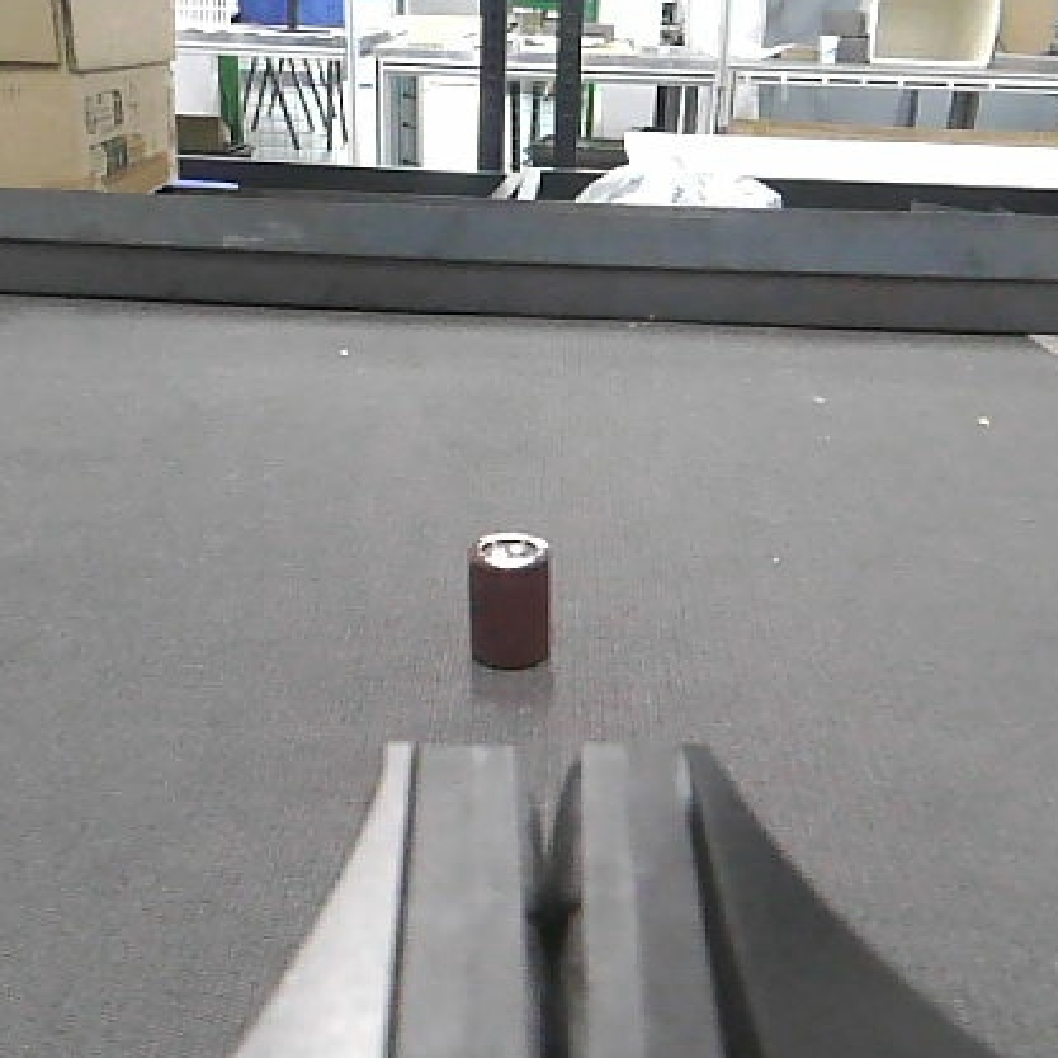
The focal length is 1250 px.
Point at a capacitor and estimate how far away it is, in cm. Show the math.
Location: (511, 600)
Edge pixels: (508, 534), (508, 671)
Span in the image = 671 - 534 = 137 px
Actual span: about 5.0 cm
Distance = focal length * actual span / span in the image = 1250 * 5.0 / 137 = 45.6 cm
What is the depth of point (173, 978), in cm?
31.0
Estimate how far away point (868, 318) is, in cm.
92.3
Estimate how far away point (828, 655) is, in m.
0.472
